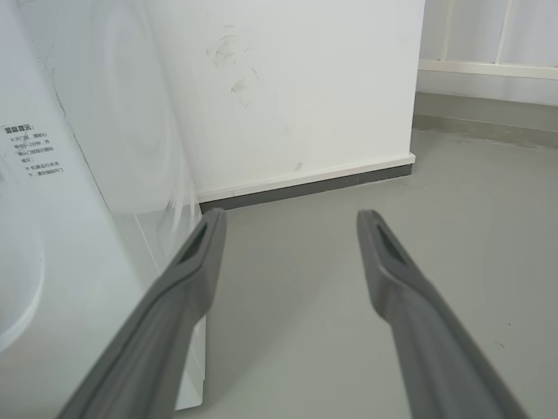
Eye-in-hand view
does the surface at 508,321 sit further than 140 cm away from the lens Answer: no
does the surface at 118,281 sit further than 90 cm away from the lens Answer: no
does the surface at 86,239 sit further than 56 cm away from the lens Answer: no
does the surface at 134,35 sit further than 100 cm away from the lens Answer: no
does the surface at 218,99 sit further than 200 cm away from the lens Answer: no
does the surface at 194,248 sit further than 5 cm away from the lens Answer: yes
